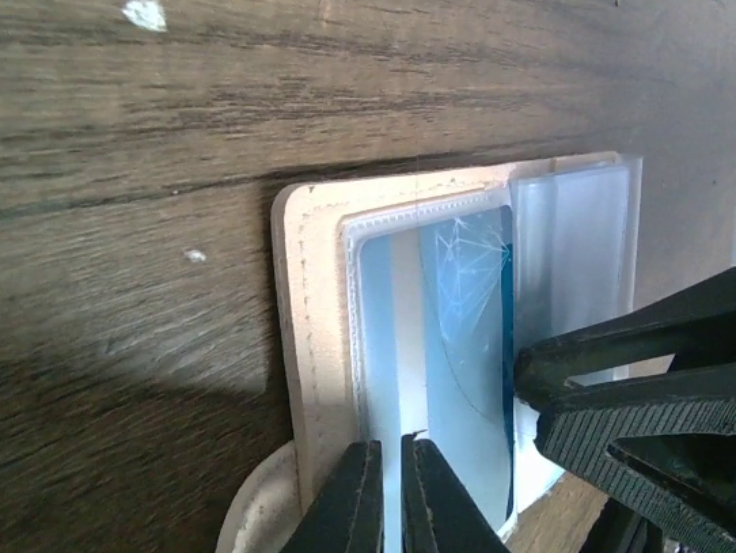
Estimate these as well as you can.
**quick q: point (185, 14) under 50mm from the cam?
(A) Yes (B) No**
(B) No

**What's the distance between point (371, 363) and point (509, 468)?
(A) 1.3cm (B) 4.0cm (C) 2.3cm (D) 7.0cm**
(D) 7.0cm

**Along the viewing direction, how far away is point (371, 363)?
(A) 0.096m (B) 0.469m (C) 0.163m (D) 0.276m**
(A) 0.096m

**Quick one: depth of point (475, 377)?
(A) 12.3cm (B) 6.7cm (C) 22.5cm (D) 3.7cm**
(A) 12.3cm

